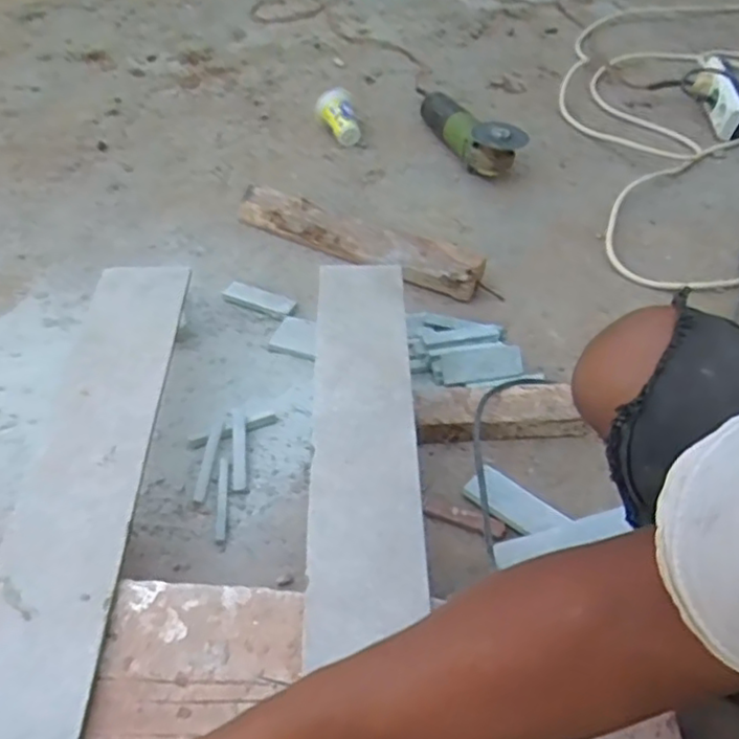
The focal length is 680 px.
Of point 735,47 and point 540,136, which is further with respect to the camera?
point 735,47

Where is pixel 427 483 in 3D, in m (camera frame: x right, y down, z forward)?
(0.062, 0.121, 0.719)

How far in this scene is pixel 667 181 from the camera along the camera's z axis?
42.40 inches

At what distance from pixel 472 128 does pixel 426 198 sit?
0.428 ft

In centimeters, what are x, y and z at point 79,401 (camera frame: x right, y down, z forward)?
(-28.6, 3.1, 66.5)

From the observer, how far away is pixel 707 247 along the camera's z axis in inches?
38.44

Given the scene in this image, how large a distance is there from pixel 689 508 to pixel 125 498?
47.4 cm

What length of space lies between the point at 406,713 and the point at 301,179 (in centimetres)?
96.7

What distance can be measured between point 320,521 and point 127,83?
120.2 cm

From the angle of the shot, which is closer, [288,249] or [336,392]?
[336,392]

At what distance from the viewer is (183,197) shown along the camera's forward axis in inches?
44.10

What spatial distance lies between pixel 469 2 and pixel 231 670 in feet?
5.33

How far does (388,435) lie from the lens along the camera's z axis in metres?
0.64

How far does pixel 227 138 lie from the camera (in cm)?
125.9

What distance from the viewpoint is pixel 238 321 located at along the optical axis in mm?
907

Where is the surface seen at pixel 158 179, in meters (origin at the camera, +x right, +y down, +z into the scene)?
(-0.363, -0.327, 1.162)

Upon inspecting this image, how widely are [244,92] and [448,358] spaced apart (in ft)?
2.86

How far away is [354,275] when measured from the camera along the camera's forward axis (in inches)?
30.88

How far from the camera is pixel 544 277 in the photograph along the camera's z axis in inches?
36.82

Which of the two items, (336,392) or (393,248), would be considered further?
(393,248)

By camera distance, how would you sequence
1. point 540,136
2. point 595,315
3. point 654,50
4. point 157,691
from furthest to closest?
1. point 654,50
2. point 540,136
3. point 595,315
4. point 157,691

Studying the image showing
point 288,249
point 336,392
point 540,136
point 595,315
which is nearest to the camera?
point 336,392

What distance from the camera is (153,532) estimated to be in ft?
2.30
